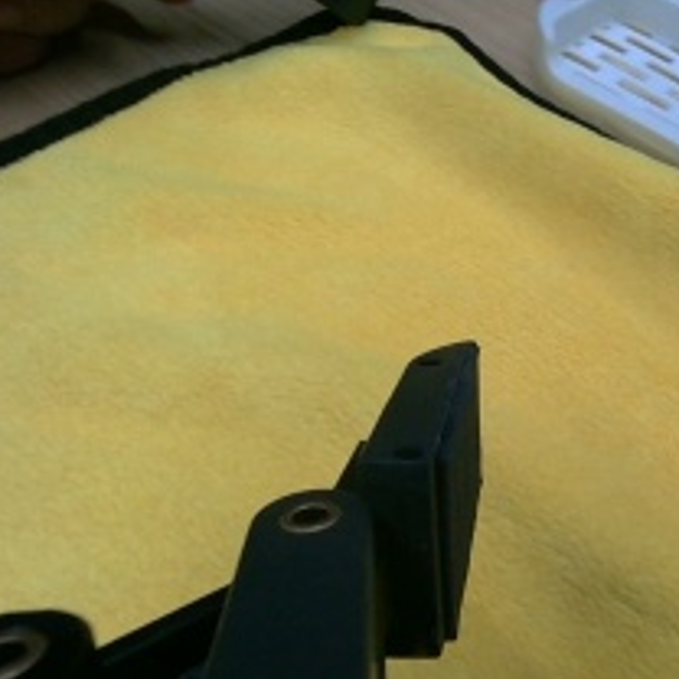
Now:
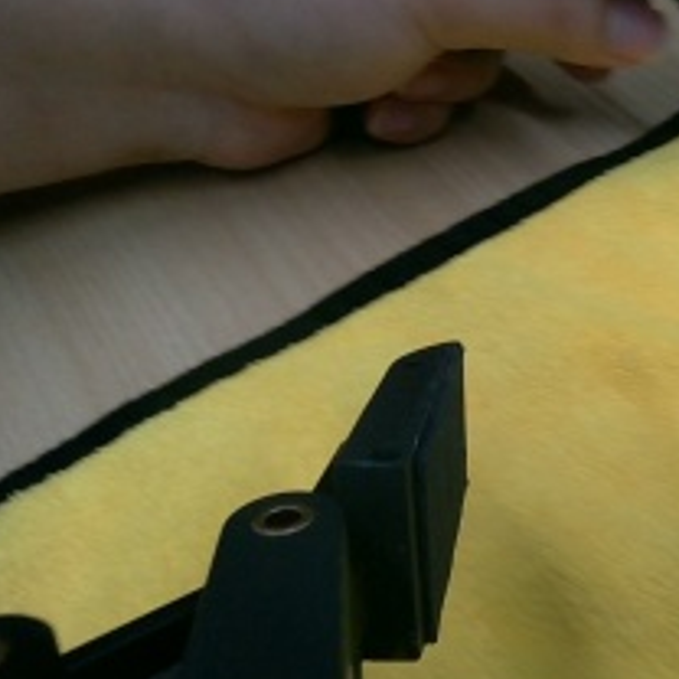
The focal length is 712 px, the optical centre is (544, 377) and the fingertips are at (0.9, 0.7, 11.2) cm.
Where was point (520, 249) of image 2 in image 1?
[101, 142]
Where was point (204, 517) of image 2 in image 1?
out of view
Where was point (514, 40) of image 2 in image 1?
out of view
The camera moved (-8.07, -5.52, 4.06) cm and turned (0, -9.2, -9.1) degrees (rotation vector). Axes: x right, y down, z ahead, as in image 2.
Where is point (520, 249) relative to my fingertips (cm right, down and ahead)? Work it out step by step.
Same point in image 1: (101, 142)
Lens distortion: small
With the camera's turn undone = (101, 142) rotated by (0, 9.2, 9.1) degrees = (284, 106)
Disparity in x = 284 − 520 = -236 px
Pixels from centre = 284 − 544 = -260 px
Depth = (focal length × move right − pixels from centre × move ahead) / disparity = (712 × (-8.07) − (-260) × 4.06) / (-236) = (-5745.84 − (-1055.6)) / (-236) = -4690.24 / (-236) = 19.9 cm
Right of the camera = (x − centre x) × depth / focal length = (520 − 544) × 19.9 / 712 = -0.7 cm
Down from the camera = (y − centre y) × depth / focal length = (249 − 377) × 19.9 / 712 = -3.6 cm
From the fingertips = (right, down, depth) − fingertips = (-0.7, -3.6, 19.9) − (0.9, 0.7, 11.2) = (-1.6, -4.3, 8.7) cm
Between the fingers? no
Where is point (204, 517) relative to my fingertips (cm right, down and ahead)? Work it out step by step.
Same point in image 1: out of view, so can't triangulate
Depth ≈ 14.4 cm
Right of the camera = (x − centre x) × depth / focal length = (204 − 544) × 14.4 / 712 = -6.9 cm
Down from the camera = (y − centre y) × depth / focal length = (517 − 377) × 14.4 / 712 = 2.8 cm
From the fingertips = (right, down, depth) − fingertips = (-6.9, 2.8, 14.4) − (0.9, 0.7, 11.2) = (-7.8, 2.1, 3.2) cm
Between the fingers? no
